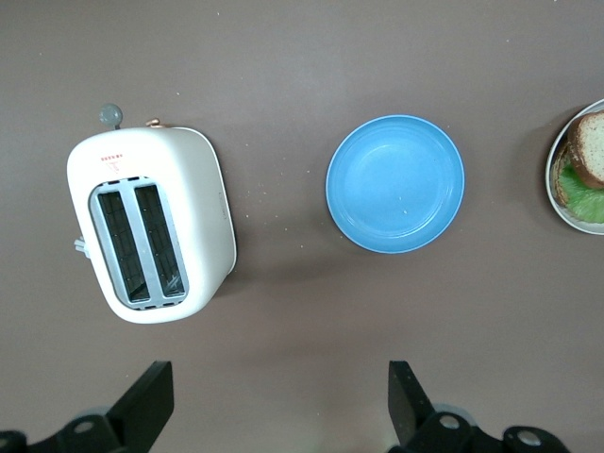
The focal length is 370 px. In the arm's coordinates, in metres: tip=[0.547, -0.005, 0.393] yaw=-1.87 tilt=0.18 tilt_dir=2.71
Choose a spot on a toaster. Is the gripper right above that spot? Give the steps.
Toaster: at (147, 191)
Where the gripper would land: (304, 201)
Error right in the picture ≈ -0.177 m
Error up in the picture ≈ 0.040 m
Picture right, in the arm's axes = (cos(yaw), sin(yaw)) = (cos(-1.87), sin(-1.87)) = (-0.295, -0.956)
Picture up, in the arm's axes = (-sin(yaw), cos(yaw)) = (0.956, -0.295)
Move = error right * picture right + error up * picture up = -0.177 * (-0.295, -0.956) + 0.040 * (0.956, -0.295) = (0.090, 0.157) m
New position = tip + move = (0.547, -0.005) + (0.090, 0.157) = (0.637, 0.152) m
Distance to move = sqrt(0.090^2 + 0.157^2) = 0.181 m
Lined up (within 0.02 m)? 0.181 >= 0.02, so no
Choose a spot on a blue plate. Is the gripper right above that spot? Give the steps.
Blue plate: at (394, 174)
Where the gripper would land: (304, 201)
Error right in the picture ≈ 0.133 m
Error up in the picture ≈ 0.039 m
Picture right, in the arm's axes = (cos(yaw), sin(yaw)) = (cos(-1.87), sin(-1.87)) = (-0.295, -0.956)
Picture up, in the arm's axes = (-sin(yaw), cos(yaw)) = (0.956, -0.295)
Move = error right * picture right + error up * picture up = 0.133 * (-0.295, -0.956) + 0.039 * (0.956, -0.295) = (-0.002, -0.139) m
New position = tip + move = (0.547, -0.005) + (-0.002, -0.139) = (0.545, -0.144) m
Distance to move = sqrt((-0.002)^2 + (-0.139)^2) = 0.139 m
Lined up (within 0.02 m)? 0.139 >= 0.02, so no
